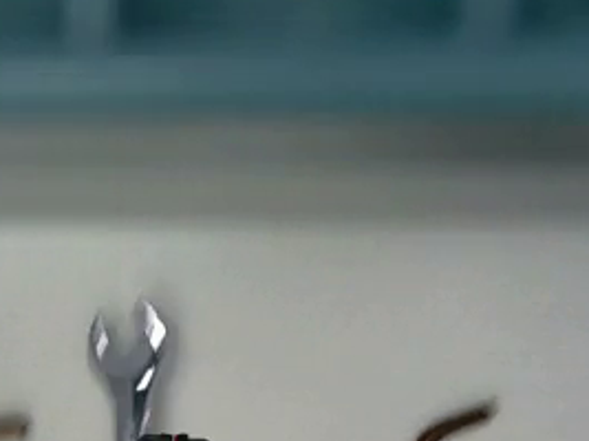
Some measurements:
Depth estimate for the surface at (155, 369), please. around 31 cm
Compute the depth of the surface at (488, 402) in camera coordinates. around 31 cm
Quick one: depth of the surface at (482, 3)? around 28 cm
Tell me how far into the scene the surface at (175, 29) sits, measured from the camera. around 31 cm
